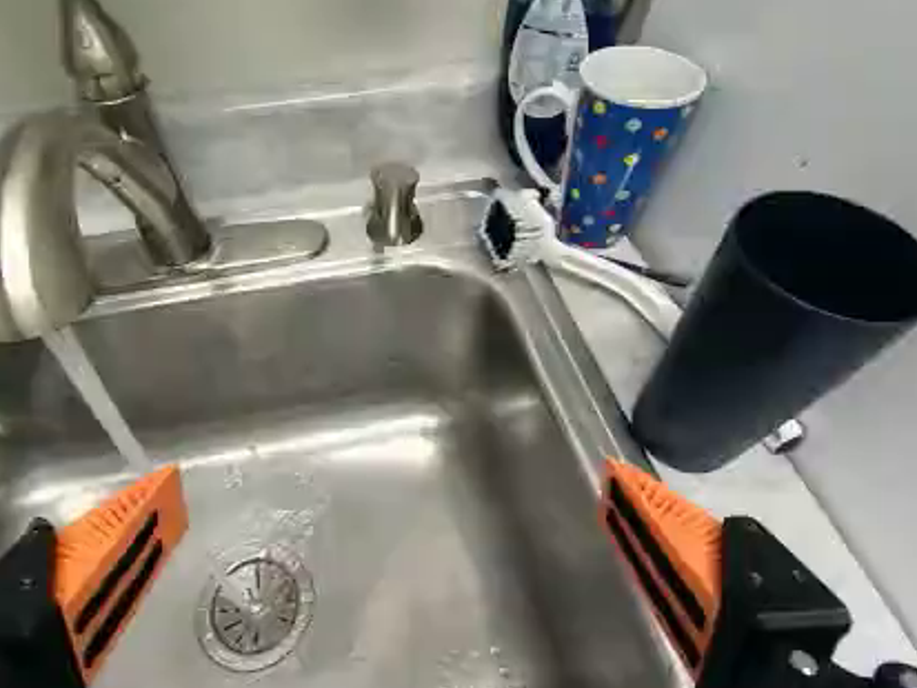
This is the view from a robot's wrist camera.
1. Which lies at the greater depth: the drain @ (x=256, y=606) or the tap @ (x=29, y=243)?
The drain.
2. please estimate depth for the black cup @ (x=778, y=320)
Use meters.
0.235 meters.
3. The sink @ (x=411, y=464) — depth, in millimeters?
575 millimeters.
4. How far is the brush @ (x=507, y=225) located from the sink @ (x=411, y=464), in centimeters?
27.5 centimeters.
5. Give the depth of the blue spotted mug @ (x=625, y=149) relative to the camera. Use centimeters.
39.2 centimeters.
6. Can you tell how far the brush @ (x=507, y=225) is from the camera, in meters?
0.440 meters.
